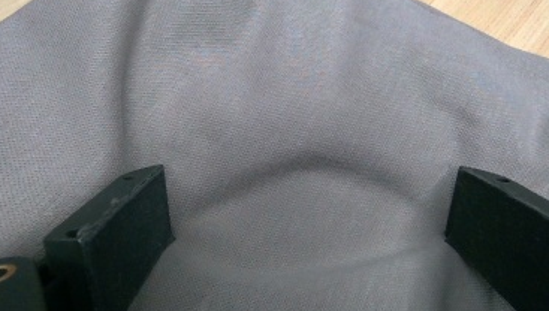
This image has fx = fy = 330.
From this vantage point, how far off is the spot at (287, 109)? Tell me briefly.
The spot at (287, 109) appears at a camera distance of 10 centimetres.

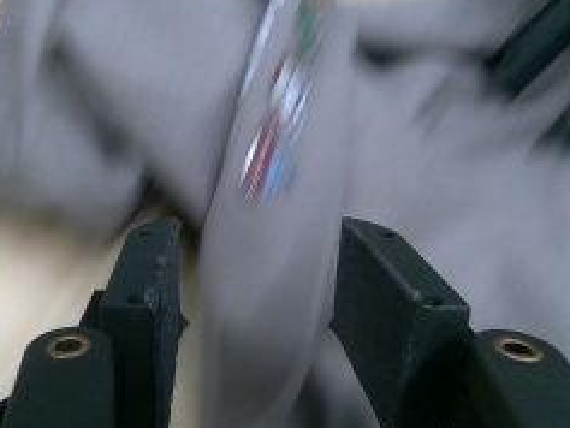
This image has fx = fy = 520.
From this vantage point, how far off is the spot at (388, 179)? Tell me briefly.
The spot at (388, 179) appears at a camera distance of 19 centimetres.

